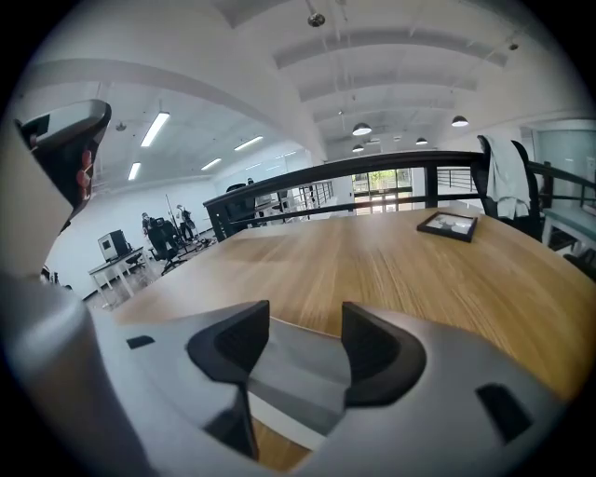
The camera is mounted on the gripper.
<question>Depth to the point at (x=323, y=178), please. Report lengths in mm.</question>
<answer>736mm</answer>
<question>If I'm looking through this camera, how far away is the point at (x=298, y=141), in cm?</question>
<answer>339.6cm</answer>
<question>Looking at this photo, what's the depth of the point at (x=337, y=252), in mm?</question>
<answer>342mm</answer>
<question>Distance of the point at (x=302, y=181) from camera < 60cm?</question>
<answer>no</answer>
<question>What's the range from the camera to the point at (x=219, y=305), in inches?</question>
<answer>9.2in</answer>
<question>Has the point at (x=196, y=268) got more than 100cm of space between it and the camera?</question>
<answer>no</answer>
